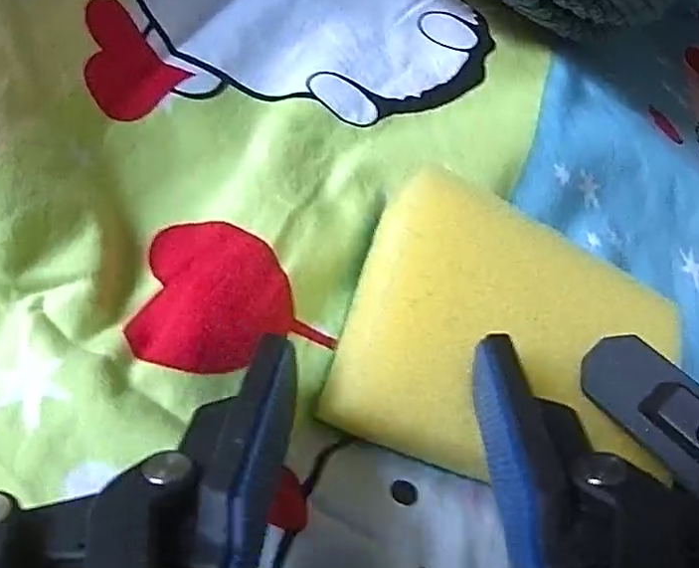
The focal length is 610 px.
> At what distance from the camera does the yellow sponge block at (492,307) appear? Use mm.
132 mm
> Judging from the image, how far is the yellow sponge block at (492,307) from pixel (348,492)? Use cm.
5.1 cm
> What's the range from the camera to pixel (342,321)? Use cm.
14.5 cm
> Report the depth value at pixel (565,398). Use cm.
12.9 cm
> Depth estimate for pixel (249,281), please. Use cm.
13.5 cm
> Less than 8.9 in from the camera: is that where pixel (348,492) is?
yes
